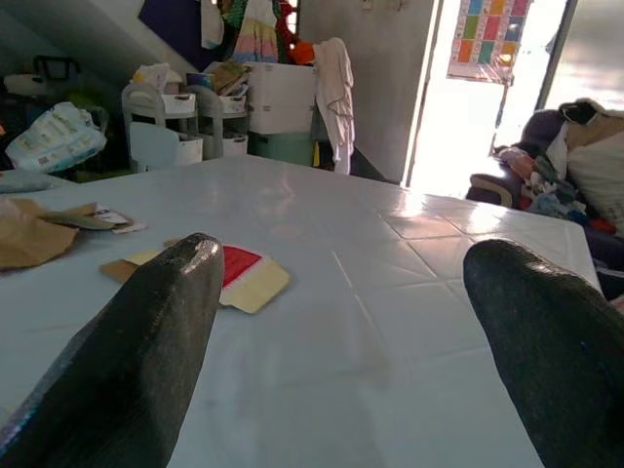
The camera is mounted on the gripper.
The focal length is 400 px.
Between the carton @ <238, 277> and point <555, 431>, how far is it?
33.4 centimetres
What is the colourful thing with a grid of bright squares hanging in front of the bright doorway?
It looks like a poster or chart.
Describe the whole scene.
Two dark gripper fingers reach over a pale, shiny tabletop that has a few flat scraps of paper or card on its left side. Behind the table is a cluttered room with white carts, a white cabinet, hanging clothes and a plastic package. Bright light comes through a doorway on the right, near a pile of clothes and fabric.
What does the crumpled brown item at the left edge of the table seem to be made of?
It seems to be made of paper.
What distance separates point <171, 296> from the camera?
7.0 centimetres
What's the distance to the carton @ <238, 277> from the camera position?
38.3 centimetres
